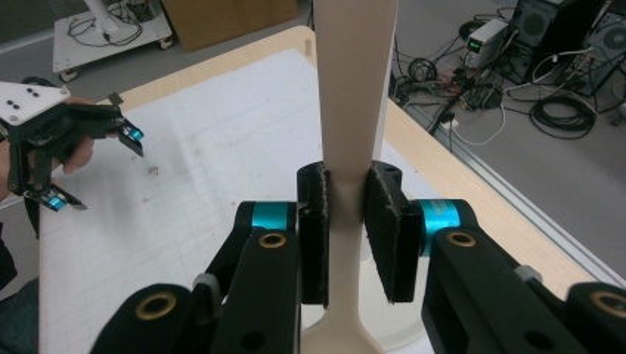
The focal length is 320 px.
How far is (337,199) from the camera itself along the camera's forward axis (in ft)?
0.332

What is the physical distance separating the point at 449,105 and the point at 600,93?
67.0 cm

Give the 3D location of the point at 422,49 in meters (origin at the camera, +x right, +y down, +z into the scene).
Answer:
(0.604, -0.696, 1.747)

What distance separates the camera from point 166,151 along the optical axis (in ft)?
1.722

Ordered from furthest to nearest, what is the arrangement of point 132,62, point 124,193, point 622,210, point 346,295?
point 132,62 → point 622,210 → point 124,193 → point 346,295

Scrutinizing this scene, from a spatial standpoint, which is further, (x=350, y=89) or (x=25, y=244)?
(x=25, y=244)

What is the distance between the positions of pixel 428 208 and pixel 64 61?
7.949 feet

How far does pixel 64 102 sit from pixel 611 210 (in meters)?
1.519

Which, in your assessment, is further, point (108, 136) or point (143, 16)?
point (143, 16)

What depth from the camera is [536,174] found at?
47.43 inches

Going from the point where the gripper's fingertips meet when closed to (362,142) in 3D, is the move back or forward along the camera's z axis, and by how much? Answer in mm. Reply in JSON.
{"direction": "back", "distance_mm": 24}

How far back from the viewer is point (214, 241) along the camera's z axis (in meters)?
0.418

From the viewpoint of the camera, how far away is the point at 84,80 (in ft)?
6.146

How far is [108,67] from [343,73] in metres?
2.327

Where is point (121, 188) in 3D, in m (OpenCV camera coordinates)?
(-0.291, 0.017, 0.487)

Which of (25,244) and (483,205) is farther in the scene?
(25,244)

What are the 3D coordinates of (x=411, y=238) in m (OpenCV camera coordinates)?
(0.023, 0.014, 0.075)

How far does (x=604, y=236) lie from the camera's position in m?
1.049

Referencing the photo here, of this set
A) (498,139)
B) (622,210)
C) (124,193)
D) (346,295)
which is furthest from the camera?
(498,139)

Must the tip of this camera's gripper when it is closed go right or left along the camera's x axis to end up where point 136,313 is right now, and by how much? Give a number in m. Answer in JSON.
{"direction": "left", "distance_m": 0.037}

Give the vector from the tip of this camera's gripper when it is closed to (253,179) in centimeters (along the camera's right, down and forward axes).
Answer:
(-9.6, -0.3, 36.1)

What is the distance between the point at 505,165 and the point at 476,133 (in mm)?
188

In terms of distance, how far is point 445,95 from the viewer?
4.884 ft

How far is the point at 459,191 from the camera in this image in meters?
0.441

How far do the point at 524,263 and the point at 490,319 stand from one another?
41.1 centimetres

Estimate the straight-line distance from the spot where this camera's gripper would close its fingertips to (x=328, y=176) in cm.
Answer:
1.8

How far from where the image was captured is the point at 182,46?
196.1 cm
